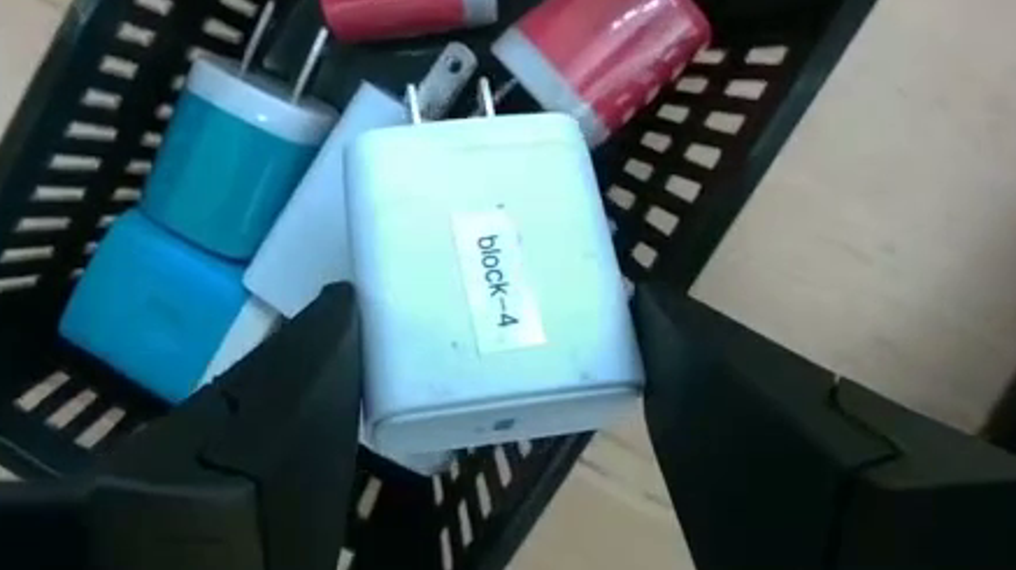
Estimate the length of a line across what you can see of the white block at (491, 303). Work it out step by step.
True span: about 4.7 cm
Edges: (468, 123), (510, 441)
Span in the image = sqrt((510 - 468)^2 + (441 - 123)^2) = 321 px
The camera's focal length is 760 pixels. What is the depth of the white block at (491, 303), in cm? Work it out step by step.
Distance = focal length * true span / span in the image = 760 * 4.7 / 321 = 11.1 cm
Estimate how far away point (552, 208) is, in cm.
11.1
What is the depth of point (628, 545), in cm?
18.6
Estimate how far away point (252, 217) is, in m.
0.15
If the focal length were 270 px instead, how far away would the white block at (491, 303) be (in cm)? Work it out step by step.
Distance = focal length * true span / span in the image = 270 * 4.7 / 321 = 4.0 cm
